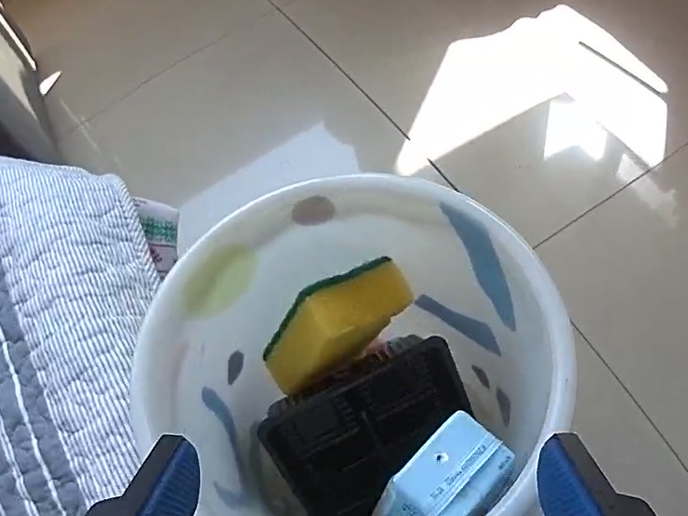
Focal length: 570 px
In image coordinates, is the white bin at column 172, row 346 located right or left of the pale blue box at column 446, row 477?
left
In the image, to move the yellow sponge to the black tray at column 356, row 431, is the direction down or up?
down
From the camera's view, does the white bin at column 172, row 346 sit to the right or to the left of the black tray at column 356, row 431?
left
